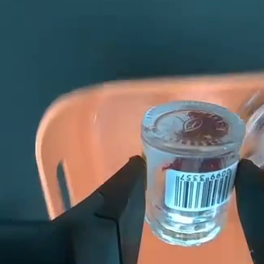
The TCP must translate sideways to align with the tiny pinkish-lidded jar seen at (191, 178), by 3 mm left.
